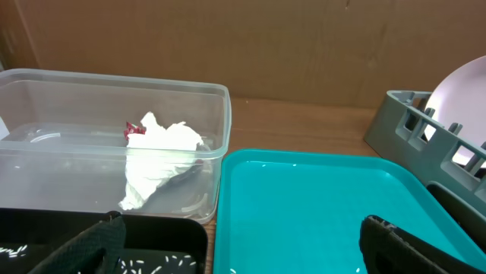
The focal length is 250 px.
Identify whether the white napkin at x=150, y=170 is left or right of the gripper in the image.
My answer: left.
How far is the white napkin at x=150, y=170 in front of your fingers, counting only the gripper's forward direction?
Around 17.4 centimeters forward.
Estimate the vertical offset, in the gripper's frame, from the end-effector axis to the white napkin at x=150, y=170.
Move the gripper 9.1 centimeters down.
